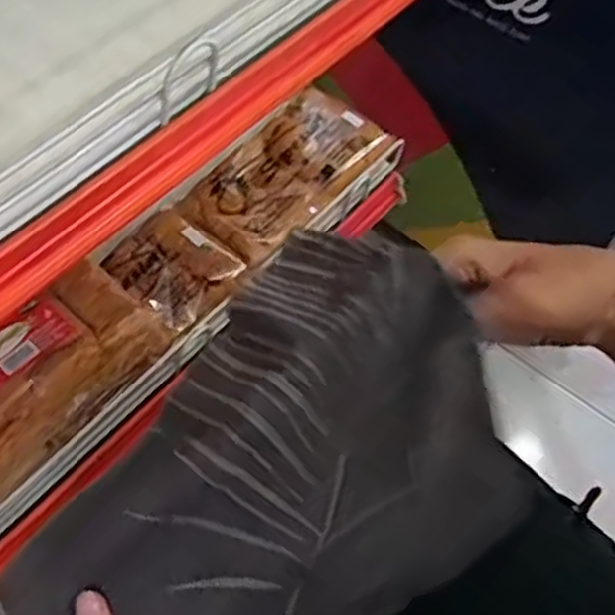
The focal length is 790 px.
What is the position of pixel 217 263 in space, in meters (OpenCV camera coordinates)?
(-0.082, -0.039, 0.691)

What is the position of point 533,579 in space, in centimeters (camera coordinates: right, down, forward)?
(16.1, 19.9, 63.7)

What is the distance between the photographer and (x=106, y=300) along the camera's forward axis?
586mm

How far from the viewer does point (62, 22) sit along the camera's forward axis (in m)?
0.47

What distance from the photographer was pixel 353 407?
0.46 metres

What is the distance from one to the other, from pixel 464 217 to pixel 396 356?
817 millimetres

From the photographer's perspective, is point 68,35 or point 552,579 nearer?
point 68,35

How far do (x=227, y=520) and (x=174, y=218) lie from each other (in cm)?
35.6

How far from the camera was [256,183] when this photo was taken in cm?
75.1

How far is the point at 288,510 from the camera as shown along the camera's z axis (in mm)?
443

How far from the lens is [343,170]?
766mm

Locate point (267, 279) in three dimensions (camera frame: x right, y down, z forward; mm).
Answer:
(-26, -17, 469)

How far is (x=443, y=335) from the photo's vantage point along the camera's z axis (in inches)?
17.99

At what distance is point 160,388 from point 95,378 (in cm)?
8.8

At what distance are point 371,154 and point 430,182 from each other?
0.47m

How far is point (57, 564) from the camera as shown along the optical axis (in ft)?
1.27

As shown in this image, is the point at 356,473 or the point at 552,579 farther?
the point at 552,579

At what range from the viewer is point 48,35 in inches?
18.07

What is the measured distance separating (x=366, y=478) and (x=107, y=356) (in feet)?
0.72

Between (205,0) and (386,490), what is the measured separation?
326 millimetres
